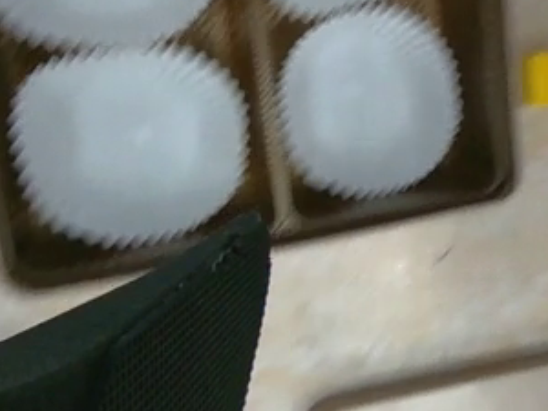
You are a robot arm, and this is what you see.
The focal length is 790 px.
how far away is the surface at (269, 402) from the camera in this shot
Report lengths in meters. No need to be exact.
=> ~0.38 m
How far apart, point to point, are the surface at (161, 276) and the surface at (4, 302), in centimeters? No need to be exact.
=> ~25 cm
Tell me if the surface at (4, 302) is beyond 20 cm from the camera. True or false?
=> True
